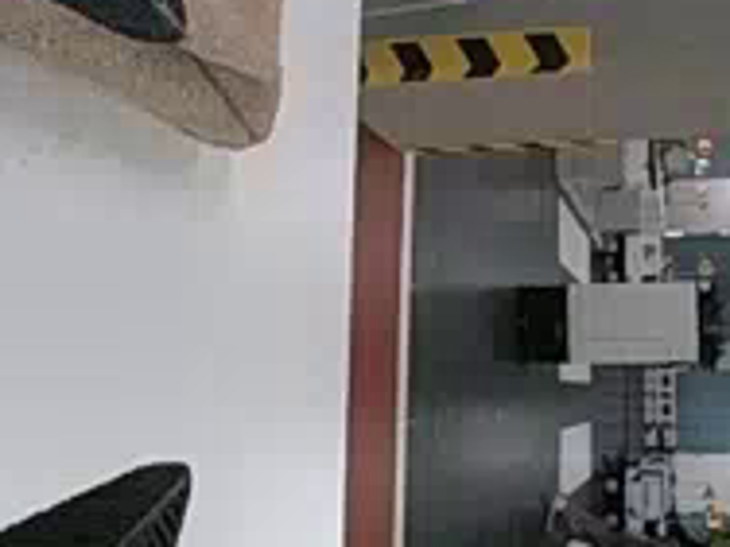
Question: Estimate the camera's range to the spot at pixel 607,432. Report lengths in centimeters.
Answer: 912.6

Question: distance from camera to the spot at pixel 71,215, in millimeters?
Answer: 370

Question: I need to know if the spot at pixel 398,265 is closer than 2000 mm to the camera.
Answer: No.

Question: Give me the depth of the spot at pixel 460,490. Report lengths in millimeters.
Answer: 3787

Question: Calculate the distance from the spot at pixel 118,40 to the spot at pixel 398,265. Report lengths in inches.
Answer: 109.4

